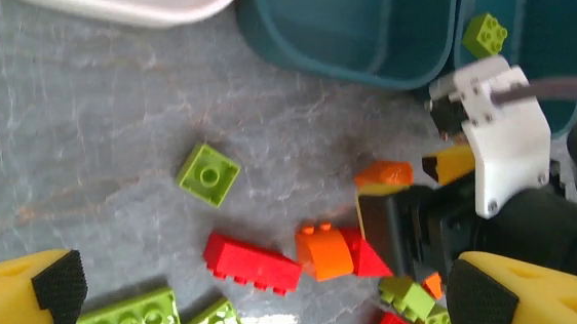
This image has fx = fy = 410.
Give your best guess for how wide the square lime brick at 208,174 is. 3.5 cm.
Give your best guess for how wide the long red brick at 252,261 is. 2.6 cm.
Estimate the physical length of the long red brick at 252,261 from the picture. 6.9 cm.
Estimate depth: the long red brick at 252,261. 27.1 cm.
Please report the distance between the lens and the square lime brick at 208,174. 27.6 cm.
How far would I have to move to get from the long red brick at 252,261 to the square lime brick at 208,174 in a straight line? 6.5 cm.
